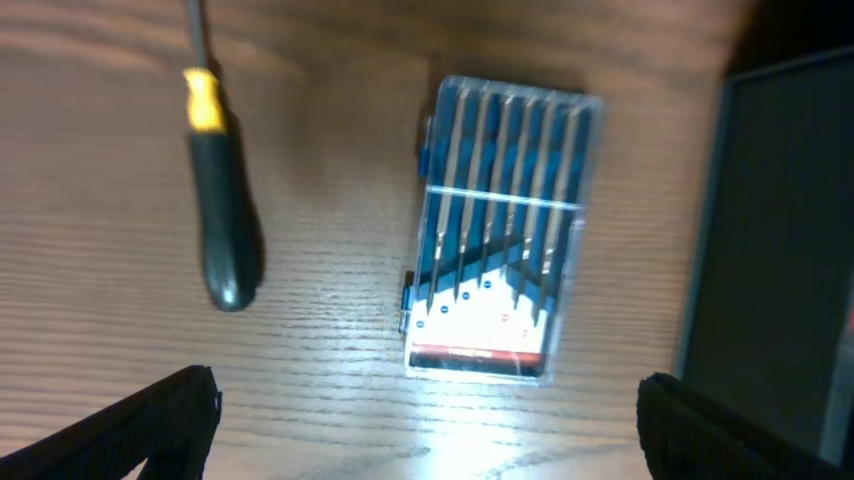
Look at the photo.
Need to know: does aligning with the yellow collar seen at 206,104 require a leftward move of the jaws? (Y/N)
Y
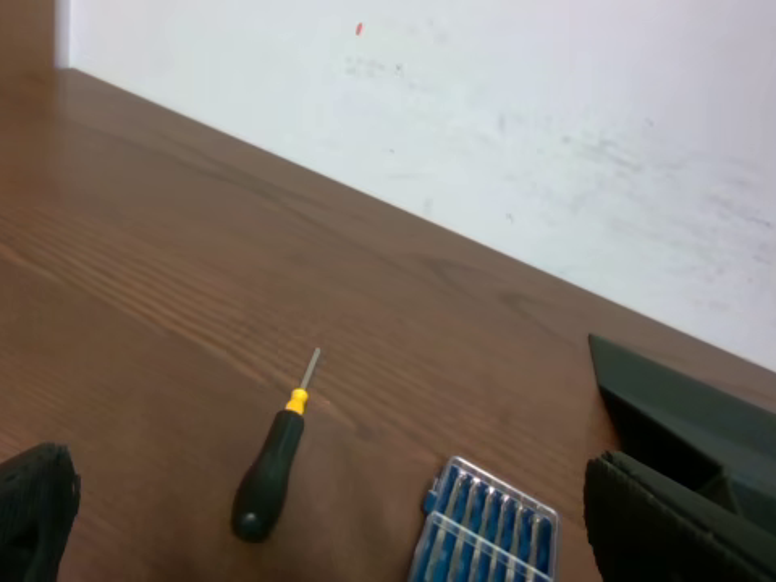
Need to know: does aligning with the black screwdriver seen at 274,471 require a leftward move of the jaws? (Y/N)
Y
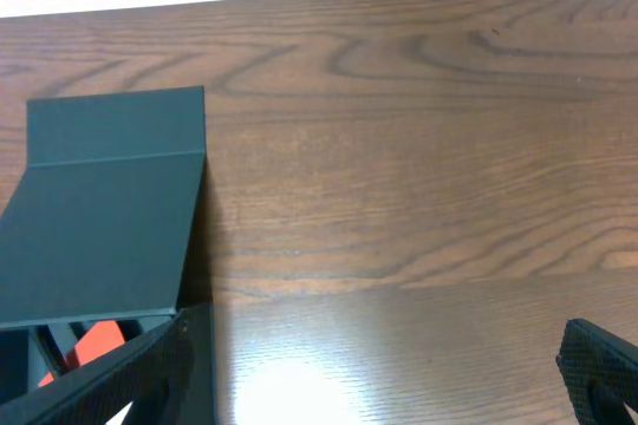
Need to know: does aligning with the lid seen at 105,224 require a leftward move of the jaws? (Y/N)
Y
